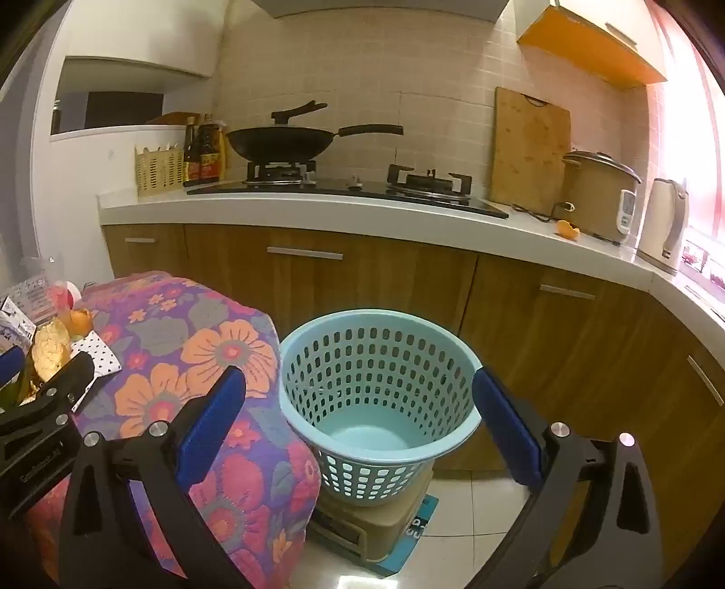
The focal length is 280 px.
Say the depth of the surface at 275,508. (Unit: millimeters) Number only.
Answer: 148
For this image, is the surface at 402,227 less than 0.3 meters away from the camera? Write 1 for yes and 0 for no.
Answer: 0
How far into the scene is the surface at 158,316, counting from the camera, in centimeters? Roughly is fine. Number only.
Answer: 28
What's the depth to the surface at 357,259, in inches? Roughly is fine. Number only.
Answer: 19
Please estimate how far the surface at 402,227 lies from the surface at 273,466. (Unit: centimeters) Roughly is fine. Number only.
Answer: 37
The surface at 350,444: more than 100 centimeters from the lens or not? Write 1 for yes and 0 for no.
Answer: 0
